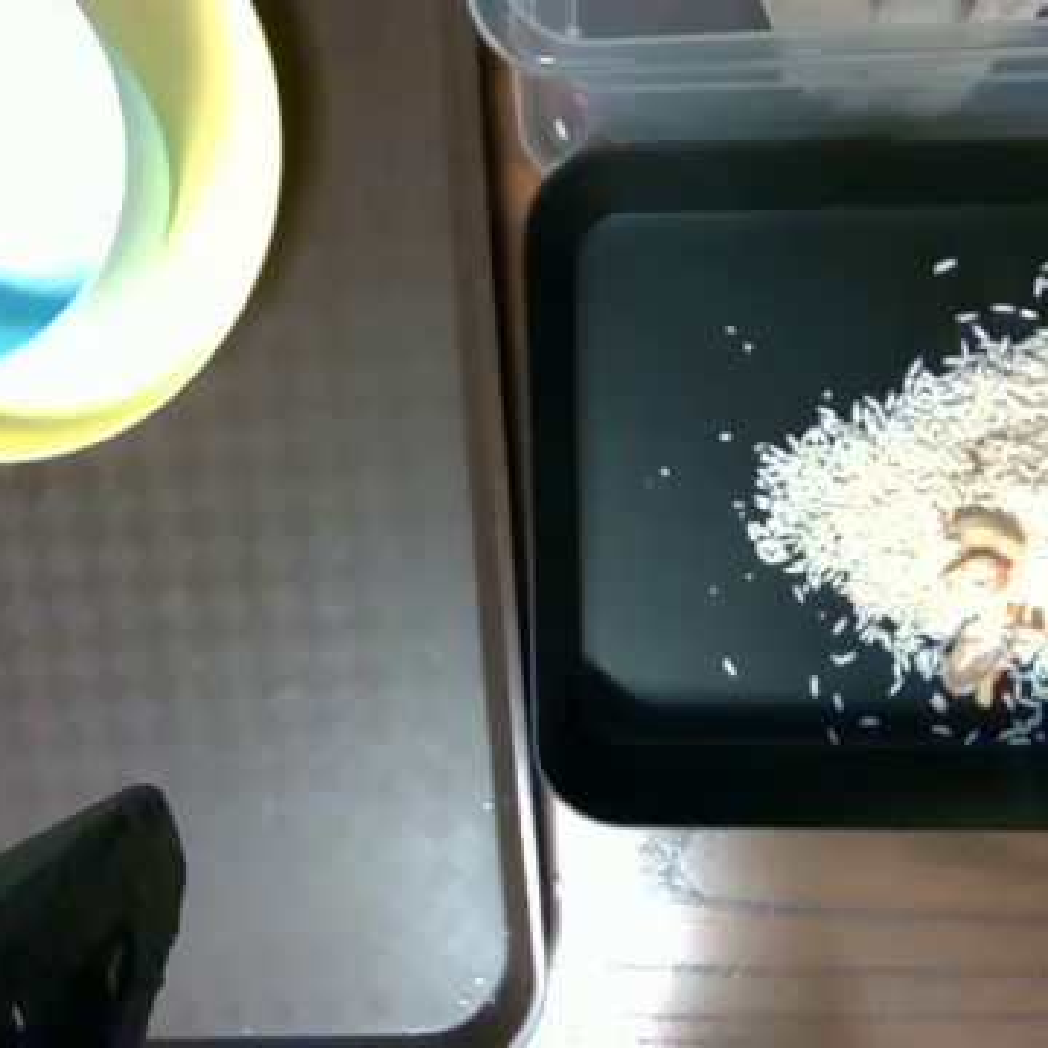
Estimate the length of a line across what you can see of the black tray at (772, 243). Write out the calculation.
Physical size ≈ 20.0 cm
Edges: (1046, 144), (1046, 825)
Size in the image = 825 - 144 = 681 px
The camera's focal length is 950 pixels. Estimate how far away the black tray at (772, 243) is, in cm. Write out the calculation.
Distance = focal length × physical size / size in the image = 950 × 20.0 / 681 = 27.9 cm
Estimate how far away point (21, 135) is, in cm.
28.8
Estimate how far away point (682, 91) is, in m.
0.267
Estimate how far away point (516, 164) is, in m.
0.284
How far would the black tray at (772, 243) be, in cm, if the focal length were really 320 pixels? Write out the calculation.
Distance = focal length × physical size / size in the image = 320 × 20.0 / 681 = 9.4 cm
